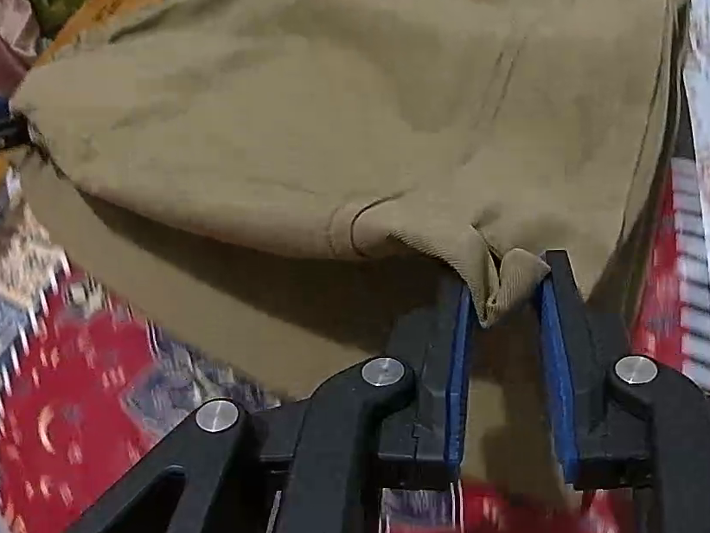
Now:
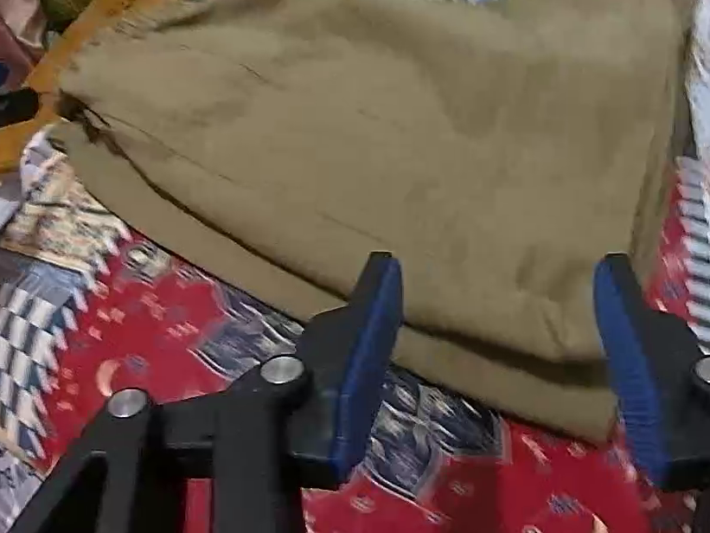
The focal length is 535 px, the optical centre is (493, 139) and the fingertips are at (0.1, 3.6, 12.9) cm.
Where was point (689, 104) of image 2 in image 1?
[685, 96]
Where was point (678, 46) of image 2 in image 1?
[671, 29]
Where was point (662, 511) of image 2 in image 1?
out of view
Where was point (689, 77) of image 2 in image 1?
[685, 64]
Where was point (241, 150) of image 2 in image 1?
[186, 166]
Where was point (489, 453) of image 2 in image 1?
[441, 523]
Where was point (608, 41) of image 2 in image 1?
[591, 24]
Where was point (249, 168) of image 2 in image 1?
[194, 185]
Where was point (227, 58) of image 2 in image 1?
[176, 65]
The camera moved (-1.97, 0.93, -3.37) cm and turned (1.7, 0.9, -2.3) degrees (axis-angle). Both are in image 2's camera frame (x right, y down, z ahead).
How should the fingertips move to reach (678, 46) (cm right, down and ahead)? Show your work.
Match in image 1: (671, 29)
Lens distortion: too large to triangulate
Depth ≈ 31.3 cm
Right of the camera ≈ 11.4 cm
Down from the camera ≈ -5.8 cm
From the fingertips = (right, down, depth) − fingertips = (11.4, -5.8, 31.3) − (0.1, 3.6, 12.9) = (11.3, -9.4, 18.4) cm
Between the fingers? no
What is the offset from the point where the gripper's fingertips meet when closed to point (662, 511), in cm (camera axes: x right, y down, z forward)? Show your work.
Match in image 1: out of view, so can't triangulate
Depth ≈ 13.7 cm
Right of the camera ≈ 5.5 cm
Down from the camera ≈ 12.1 cm
From the fingertips = (right, down, depth) − fingertips = (5.5, 12.1, 13.7) − (0.1, 3.6, 12.9) = (5.4, 8.5, 0.8) cm
Between the fingers? no
